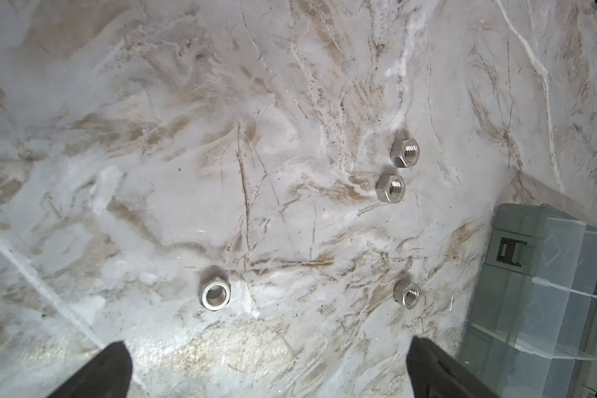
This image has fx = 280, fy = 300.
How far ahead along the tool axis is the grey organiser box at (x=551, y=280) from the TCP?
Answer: approximately 188 millimeters
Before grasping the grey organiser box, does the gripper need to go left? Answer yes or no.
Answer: no
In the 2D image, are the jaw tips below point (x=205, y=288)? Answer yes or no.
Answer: yes
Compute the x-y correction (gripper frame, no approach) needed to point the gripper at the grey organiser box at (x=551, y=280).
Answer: right 328 millimeters, then down 137 millimeters
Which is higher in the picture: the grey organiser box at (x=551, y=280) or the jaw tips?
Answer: the grey organiser box at (x=551, y=280)
